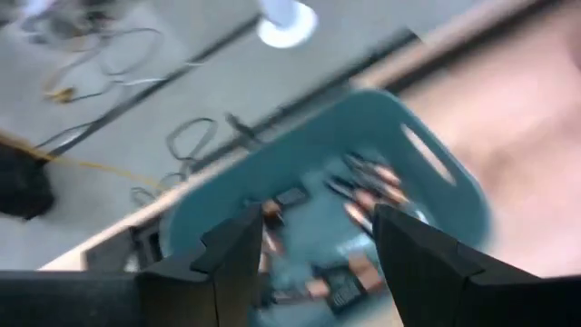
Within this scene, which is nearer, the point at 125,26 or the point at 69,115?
the point at 69,115

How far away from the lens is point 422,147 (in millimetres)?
216

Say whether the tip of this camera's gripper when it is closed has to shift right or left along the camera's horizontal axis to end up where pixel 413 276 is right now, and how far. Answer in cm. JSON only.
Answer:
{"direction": "right", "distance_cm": 2.1}

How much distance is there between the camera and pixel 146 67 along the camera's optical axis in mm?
1756

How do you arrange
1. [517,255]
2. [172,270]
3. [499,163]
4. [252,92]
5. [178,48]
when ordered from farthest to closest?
[178,48]
[252,92]
[499,163]
[517,255]
[172,270]

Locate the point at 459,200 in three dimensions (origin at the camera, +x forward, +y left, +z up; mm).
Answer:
(192, -109, -22)

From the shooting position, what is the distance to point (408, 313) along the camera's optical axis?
0.259ft

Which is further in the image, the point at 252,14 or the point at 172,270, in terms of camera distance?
the point at 252,14

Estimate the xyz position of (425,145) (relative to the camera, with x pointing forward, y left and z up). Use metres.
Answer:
(0.217, -0.098, 0.015)

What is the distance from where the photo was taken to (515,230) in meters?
0.226

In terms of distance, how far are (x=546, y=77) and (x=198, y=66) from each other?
1.631 meters

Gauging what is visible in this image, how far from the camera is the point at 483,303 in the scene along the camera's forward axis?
0.051 m

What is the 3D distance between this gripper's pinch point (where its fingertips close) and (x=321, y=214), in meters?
0.165

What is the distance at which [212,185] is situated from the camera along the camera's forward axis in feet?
0.774

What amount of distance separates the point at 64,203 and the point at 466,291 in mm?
1967

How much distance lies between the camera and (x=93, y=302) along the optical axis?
36mm

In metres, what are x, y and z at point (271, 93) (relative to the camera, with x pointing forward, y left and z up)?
(1.418, 0.104, 0.353)

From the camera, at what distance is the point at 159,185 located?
55.70 inches

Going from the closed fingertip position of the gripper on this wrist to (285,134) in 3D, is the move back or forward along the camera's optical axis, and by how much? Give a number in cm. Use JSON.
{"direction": "forward", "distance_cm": 11.9}

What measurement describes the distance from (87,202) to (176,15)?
1232mm

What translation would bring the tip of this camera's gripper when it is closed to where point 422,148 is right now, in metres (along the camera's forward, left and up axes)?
(0.106, -0.085, 0.032)

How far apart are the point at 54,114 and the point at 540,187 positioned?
2390 mm

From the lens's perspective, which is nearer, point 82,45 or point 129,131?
point 129,131

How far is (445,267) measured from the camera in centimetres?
6.2

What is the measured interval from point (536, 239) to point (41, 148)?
7.632 ft

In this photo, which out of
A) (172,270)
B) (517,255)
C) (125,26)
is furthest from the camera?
(125,26)

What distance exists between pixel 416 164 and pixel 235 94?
1358 mm
